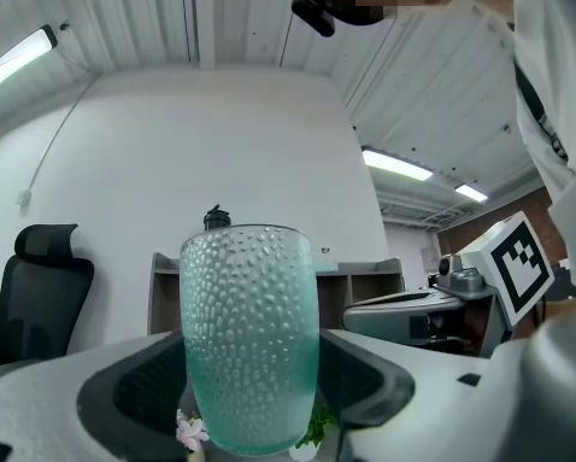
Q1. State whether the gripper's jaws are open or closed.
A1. Open, with a cup between them

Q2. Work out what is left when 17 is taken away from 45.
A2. 28

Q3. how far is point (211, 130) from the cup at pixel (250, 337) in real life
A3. 995 millimetres.

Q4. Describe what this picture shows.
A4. A bumpy, pale teal cup stands between dark gripper jaws in a white-walled room with a black office chair, grey shelving and ceiling lights.

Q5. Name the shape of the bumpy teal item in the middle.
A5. A rounded cylinder

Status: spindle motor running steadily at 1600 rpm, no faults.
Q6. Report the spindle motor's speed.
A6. 1600 rpm

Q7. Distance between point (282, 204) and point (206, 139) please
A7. 494 millimetres.

